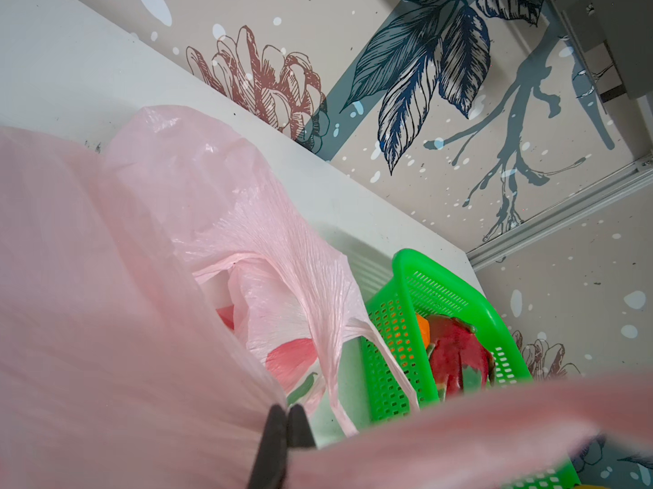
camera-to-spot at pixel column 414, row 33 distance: 48 centimeters
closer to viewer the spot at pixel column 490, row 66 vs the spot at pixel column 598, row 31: the spot at pixel column 598, row 31
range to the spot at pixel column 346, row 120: 57 centimeters
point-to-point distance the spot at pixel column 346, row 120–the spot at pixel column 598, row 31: 32 centimeters
